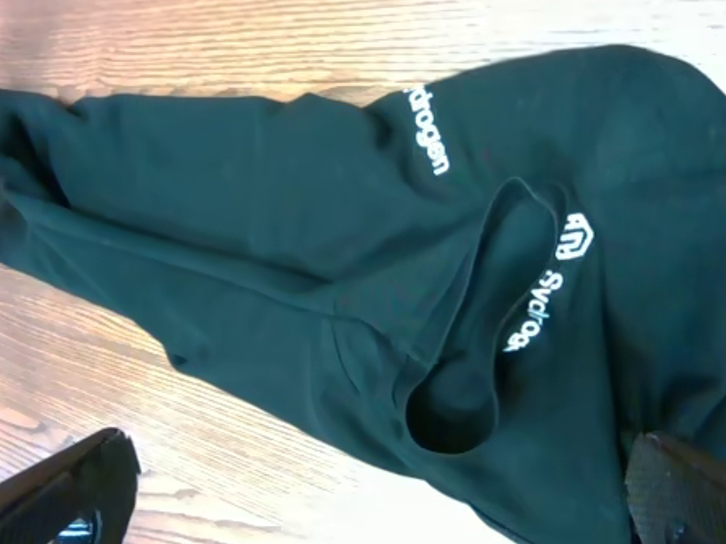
The camera sees point column 150, row 403 at a depth of 39.6 centimeters.
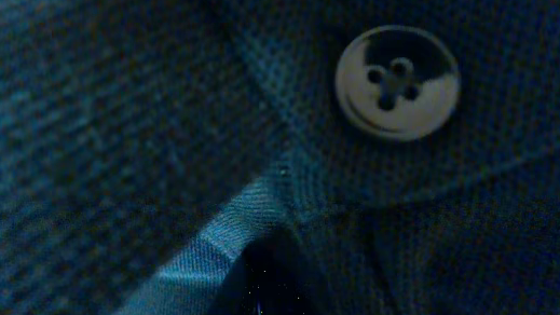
The camera sees point column 414, row 248 at a depth of 8.0 centimeters.
